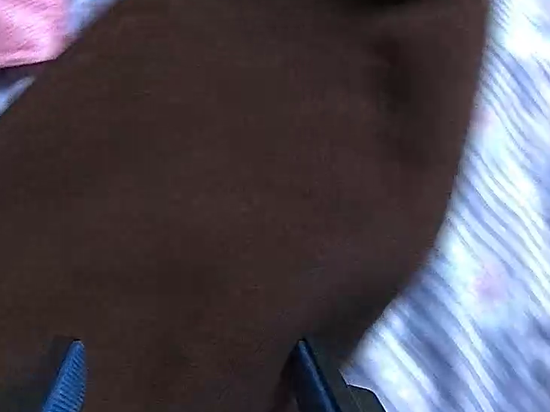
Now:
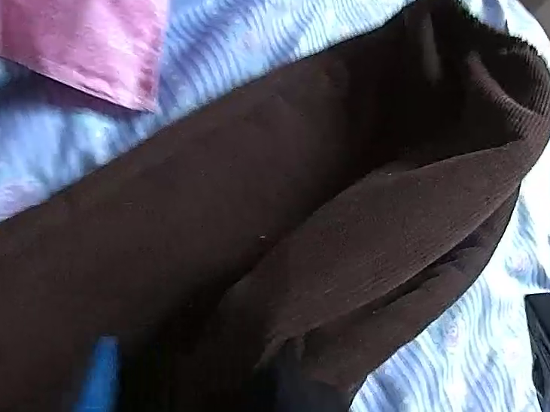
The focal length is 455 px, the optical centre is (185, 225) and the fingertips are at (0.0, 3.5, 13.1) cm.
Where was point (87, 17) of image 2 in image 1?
out of view
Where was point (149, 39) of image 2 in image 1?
[55, 5]
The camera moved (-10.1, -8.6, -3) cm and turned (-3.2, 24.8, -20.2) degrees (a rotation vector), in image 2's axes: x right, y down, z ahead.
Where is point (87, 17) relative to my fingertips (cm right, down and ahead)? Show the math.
In image 1: out of view, so can't triangulate
Depth ≈ 19.7 cm
Right of the camera ≈ -4.6 cm
Down from the camera ≈ -9.9 cm
Offset = (right, down, depth) - fingertips = (-4.6, -9.9, 19.7) - (0.0, 3.5, 13.1) = (-4.6, -13.4, 6.6) cm
Would closing now pinch that exact spot? no
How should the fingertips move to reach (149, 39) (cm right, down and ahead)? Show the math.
In image 1: (55, 5)
Lens distortion: large, but it has little effect on this depth
Corrected for the turn = (55, 5) rotated by (3.2, -24.8, 20.2) degrees = (-86, -159)
Shift in x = -86 - 149 = -235 px
Pixels from centre = -86 - 185 = -271 px
Depth = (focal length × move right - pixels from centre × move ahead) / shift = (455 × (-10.1) - (-271) × (-3)) / (-235) = (-4595.5 - 813) / (-235) = -5408.5 / (-235) = 23.0 cm
Right of the camera ≈ -1.9 cm
Down from the camera ≈ -10.0 cm
Offset = (right, down, depth) - fingertips = (-1.9, -10.0, 23.0) - (0.0, 3.5, 13.1) = (-1.9, -13.5, 9.9) cm
Would closing now pinch that exact spot? no
